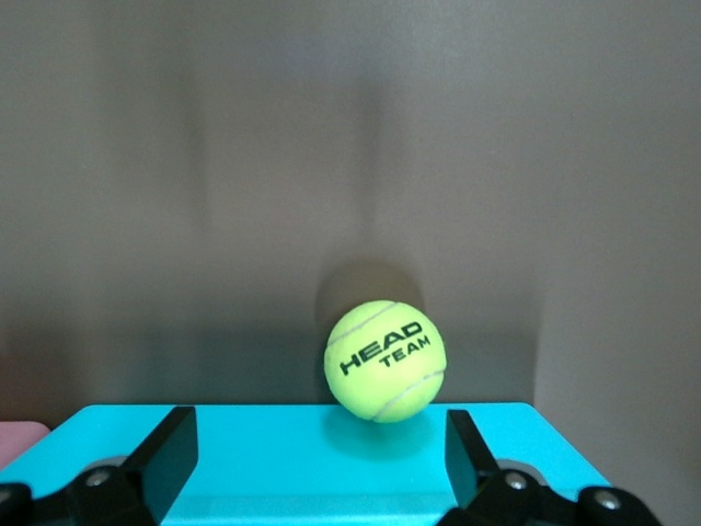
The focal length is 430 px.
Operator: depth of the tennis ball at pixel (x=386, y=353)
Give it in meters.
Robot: 0.207 m
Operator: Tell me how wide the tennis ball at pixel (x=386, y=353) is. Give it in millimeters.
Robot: 62 mm
